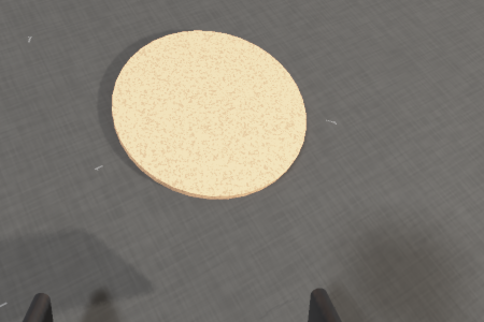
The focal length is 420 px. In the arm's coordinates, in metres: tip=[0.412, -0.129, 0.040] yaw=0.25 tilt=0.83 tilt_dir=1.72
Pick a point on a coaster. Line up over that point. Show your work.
Coaster: pixel (209, 115)
Spot straight below the gripper: (172, 321)
Offset right in the picture ≈ 0.020 m
Offset up in the picture ≈ 0.097 m
Picture right, in the arm's axes = (cos(yaw), sin(yaw)) = (cos(0.25), sin(0.25)) = (0.969, 0.247)
Picture up, in the arm's axes = (-sin(yaw), cos(yaw)) = (-0.247, 0.969)
Move = offset right · picture right + offset up · picture up = 0.020 · (0.969, 0.247) + 0.097 · (-0.247, 0.969) = (-0.005, 0.099) m
New position = tip + move = (0.412, -0.129) + (-0.005, 0.099) = (0.407, -0.030) m
Length of the move = √((-0.005)² + 0.099²) = 0.099 m
Already lined up (within 0.02 m)? 0.099 ≥ 0.02, so no
